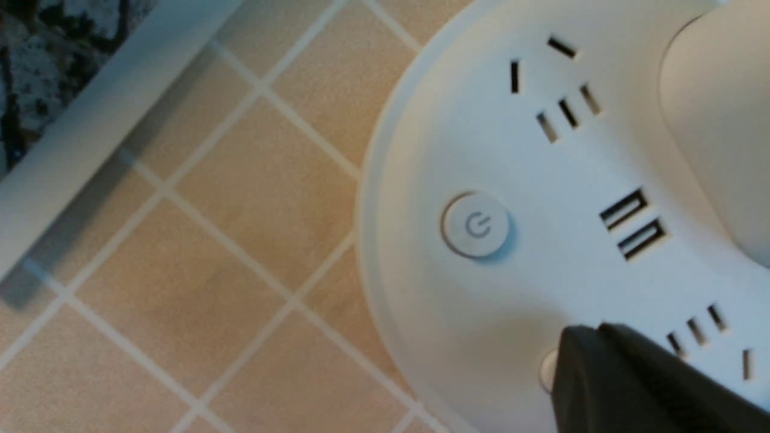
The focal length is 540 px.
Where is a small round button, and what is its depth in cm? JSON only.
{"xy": [474, 224], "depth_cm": 12.8}
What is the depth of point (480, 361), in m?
0.131
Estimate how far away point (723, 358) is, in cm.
13.7
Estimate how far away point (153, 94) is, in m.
0.152
